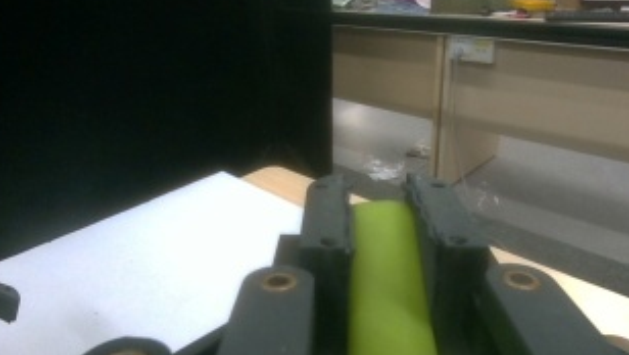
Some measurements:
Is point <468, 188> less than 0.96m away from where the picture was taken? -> no
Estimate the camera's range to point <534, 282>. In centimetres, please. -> It's about 6.9cm away.
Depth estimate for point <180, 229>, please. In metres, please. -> Roughly 0.546m.
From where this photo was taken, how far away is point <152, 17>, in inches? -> 49.6in, roughly.
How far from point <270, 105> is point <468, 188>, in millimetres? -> 932mm
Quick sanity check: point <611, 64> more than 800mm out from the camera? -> yes
